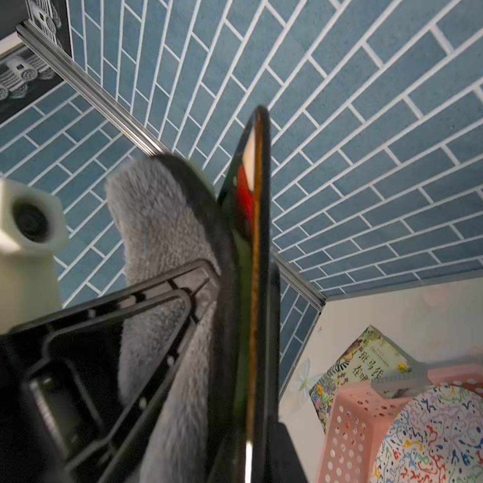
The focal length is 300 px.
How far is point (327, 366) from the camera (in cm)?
66.1
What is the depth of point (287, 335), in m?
0.807
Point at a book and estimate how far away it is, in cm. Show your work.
Position in the image: (371, 358)
Endpoints: (312, 402), (393, 345)
Size in the image = sqrt((393 - 312)^2 + (402 - 345)^2) = 99 px
Actual size: about 19.6 cm
Distance from the camera = focal length * actual size / size in the image = 300 * 19.6 / 99 = 59.4 cm
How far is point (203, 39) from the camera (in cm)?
47.8
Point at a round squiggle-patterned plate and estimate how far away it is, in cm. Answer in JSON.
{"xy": [452, 469], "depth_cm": 29.4}
